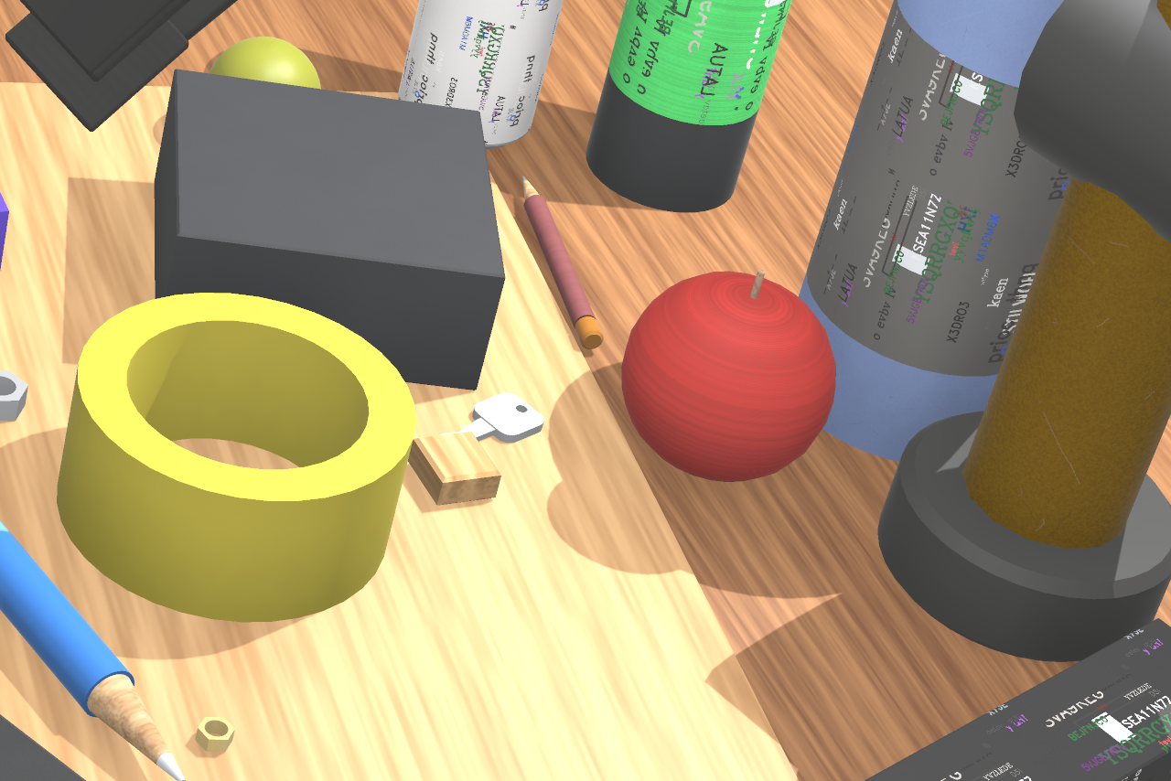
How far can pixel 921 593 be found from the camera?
3.569 ft

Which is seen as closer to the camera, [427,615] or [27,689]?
[27,689]

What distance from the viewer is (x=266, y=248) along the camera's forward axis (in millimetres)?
1088

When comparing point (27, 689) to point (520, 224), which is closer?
point (27, 689)

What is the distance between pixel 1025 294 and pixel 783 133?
0.227 m

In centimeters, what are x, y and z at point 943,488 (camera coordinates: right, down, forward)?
(11.9, 3.3, 109.2)

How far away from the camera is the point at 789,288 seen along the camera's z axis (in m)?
1.236

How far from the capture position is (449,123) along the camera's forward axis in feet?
3.861

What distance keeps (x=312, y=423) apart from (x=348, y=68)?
265 mm

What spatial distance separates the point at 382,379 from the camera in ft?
3.425

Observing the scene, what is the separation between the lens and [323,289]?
1.101m

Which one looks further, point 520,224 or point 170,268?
point 520,224

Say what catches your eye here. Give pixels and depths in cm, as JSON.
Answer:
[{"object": "nut", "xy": [218, 728], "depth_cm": 96.4}, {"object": "key", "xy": [504, 419], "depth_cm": 111.8}]

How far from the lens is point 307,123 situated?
1.155 metres

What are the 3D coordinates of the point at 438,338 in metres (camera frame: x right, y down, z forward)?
(-0.050, -0.018, 1.118)

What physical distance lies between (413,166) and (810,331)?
0.155 m

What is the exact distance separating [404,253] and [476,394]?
0.198 ft

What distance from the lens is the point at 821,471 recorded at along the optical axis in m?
1.146
